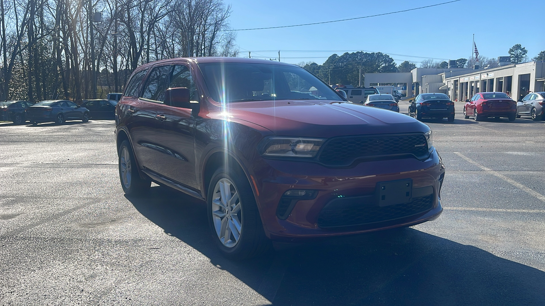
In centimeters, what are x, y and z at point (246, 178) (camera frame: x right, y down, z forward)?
(-20, 20, 354)

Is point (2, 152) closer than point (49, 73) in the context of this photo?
Yes

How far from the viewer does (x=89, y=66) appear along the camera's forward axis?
176ft

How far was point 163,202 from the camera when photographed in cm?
603

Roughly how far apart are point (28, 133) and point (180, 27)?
35943mm

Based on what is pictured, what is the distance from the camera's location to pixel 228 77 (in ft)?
15.3

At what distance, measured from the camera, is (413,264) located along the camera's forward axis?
374 centimetres

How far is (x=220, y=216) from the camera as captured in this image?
3977mm

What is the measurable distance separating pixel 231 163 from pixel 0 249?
240 cm

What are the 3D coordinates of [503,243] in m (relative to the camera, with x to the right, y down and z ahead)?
(2.15, 0.85, 4.25)

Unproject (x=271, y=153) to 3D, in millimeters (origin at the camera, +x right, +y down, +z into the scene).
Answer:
(-6, 6, 3352)

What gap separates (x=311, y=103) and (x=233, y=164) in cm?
114

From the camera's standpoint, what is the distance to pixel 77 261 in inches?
152

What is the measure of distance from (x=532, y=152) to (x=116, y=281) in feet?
34.0

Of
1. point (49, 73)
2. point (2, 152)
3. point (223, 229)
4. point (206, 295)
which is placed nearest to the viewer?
point (206, 295)

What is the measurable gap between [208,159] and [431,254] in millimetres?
2106

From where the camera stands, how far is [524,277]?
11.3ft

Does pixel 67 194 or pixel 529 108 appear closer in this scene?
pixel 67 194

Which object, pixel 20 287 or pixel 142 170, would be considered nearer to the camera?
pixel 20 287

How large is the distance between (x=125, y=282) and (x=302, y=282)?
1.32 m

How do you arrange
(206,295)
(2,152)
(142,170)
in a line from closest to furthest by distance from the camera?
(206,295), (142,170), (2,152)

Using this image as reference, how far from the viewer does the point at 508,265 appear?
146 inches

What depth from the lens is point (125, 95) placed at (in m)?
6.55
